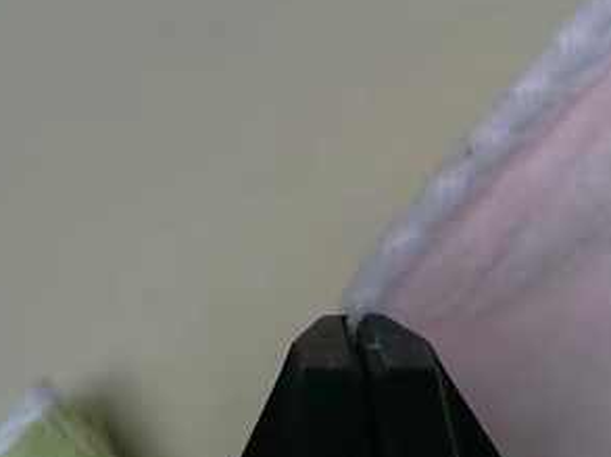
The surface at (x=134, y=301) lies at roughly 26.4 cm from the camera.
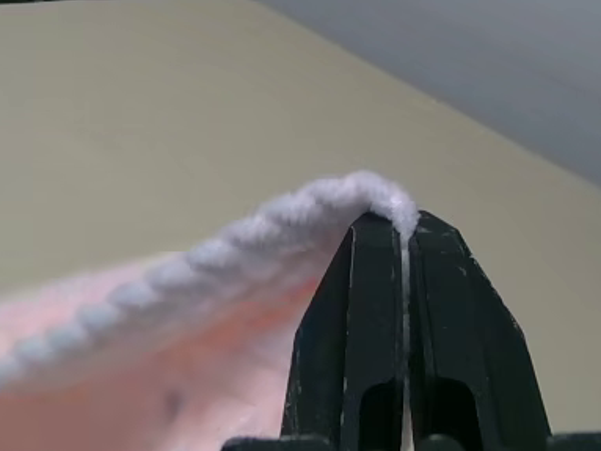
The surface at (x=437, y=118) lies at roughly 91.8 cm from the camera.
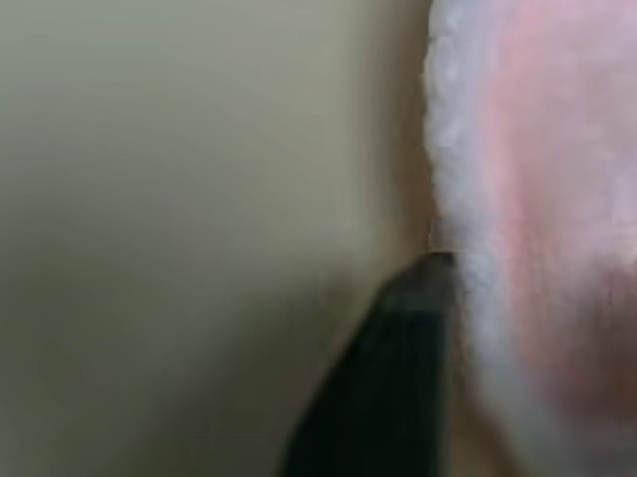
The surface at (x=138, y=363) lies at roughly 14.1 cm from the camera.
